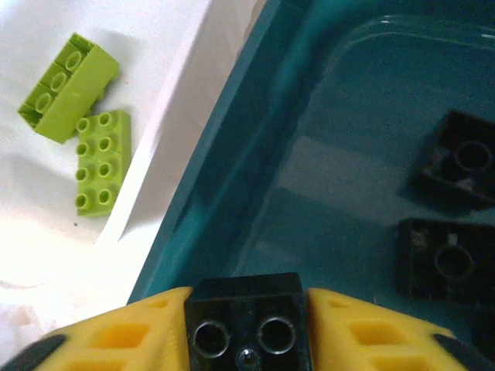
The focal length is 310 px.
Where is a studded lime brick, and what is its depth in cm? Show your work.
Location: (104, 147)
Edge pixels: (102, 113), (102, 215)
Apparent size = 215 - 113 = 102 px
Physical size ≈ 6.3 cm
Distance = focal length · physical size / apparent size = 310 · 6.3 / 102 = 19.1 cm
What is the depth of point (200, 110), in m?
0.182
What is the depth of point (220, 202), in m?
0.127
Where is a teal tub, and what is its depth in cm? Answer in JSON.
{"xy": [339, 89], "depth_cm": 16.3}
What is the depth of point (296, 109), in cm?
16.0
